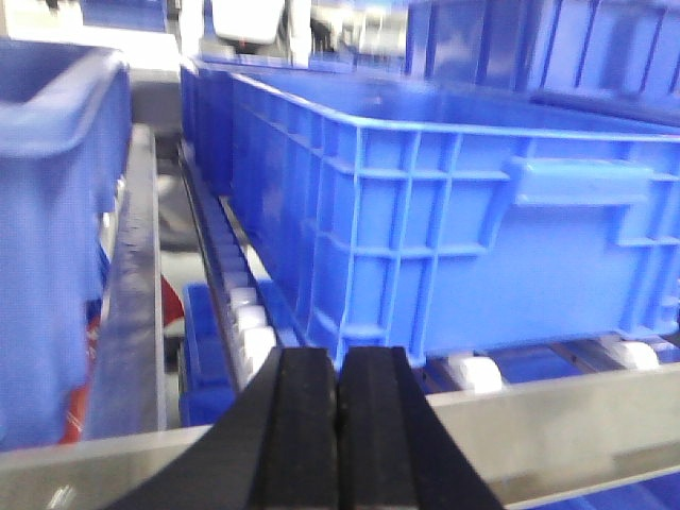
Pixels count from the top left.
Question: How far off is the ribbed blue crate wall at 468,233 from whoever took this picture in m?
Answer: The ribbed blue crate wall at 468,233 sits 0.332 m from the camera.

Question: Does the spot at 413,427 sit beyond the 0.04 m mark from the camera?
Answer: Yes

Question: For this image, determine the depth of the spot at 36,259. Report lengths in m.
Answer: The spot at 36,259 lies at roughly 0.221 m from the camera.

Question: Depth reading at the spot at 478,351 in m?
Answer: The spot at 478,351 lies at roughly 0.377 m from the camera.

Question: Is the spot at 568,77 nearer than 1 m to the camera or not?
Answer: Yes

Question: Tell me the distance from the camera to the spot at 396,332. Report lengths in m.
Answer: Relative to the camera, the spot at 396,332 sits at a depth of 0.340 m.

